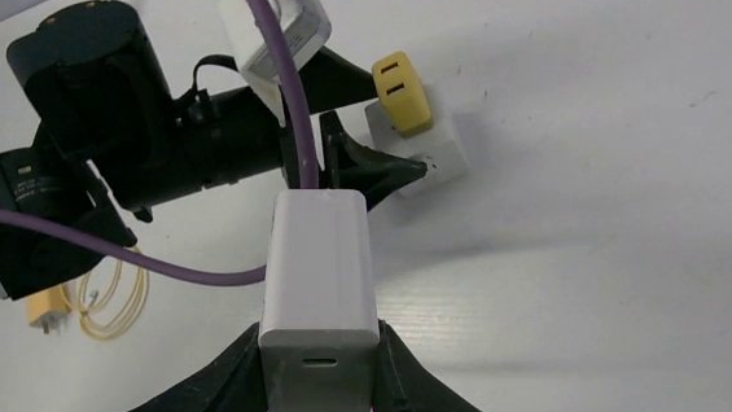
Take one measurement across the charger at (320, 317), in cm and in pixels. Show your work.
True size ≈ 2.7 cm
Edge pixels: (262, 317), (376, 317)
Size in pixels = 376 − 262 = 114 px
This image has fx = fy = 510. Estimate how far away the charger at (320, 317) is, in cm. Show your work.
Distance from the camera = focal length × true size ÷ size in pixels = 510 × 2.7 ÷ 114 = 12.1 cm
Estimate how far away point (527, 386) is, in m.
0.355
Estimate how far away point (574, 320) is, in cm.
35.2
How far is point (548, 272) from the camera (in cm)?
36.7
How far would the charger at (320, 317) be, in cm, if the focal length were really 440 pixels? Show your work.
Distance from the camera = focal length × true size ÷ size in pixels = 440 × 2.7 ÷ 114 = 10.4 cm
